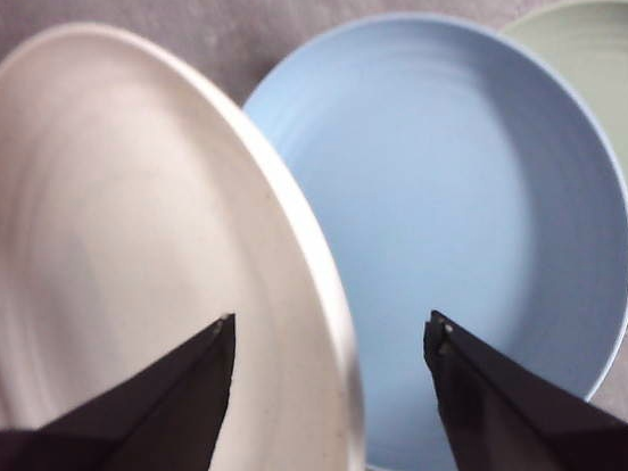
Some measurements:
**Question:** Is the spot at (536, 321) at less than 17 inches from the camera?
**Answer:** Yes

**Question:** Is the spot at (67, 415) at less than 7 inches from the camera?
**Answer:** Yes

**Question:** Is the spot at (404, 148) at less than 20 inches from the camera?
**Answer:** Yes

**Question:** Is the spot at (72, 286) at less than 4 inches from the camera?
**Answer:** No

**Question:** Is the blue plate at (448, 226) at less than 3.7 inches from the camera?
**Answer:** No

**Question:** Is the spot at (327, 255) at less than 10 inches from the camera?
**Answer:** Yes

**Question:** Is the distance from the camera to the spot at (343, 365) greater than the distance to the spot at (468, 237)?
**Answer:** No

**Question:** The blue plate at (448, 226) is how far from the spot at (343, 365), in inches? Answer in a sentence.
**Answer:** The direct distance between the spot at (343, 365) and the blue plate at (448, 226) works out to 5.3 inches.

